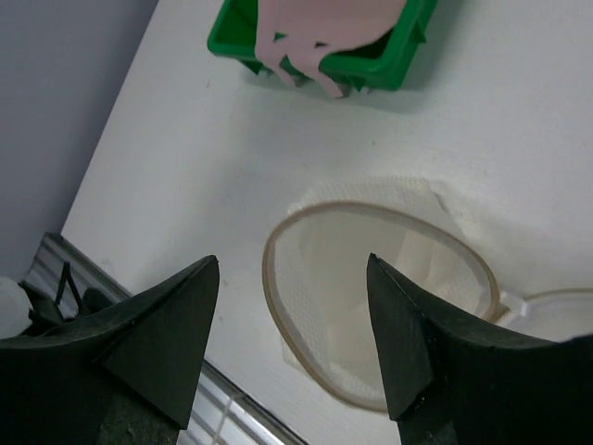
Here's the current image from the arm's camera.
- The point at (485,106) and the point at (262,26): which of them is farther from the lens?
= point at (262,26)
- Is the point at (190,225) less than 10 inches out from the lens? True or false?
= False.
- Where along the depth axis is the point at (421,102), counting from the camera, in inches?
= 13.6
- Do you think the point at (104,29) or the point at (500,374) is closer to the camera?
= point at (500,374)
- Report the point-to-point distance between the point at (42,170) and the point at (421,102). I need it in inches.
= 24.2
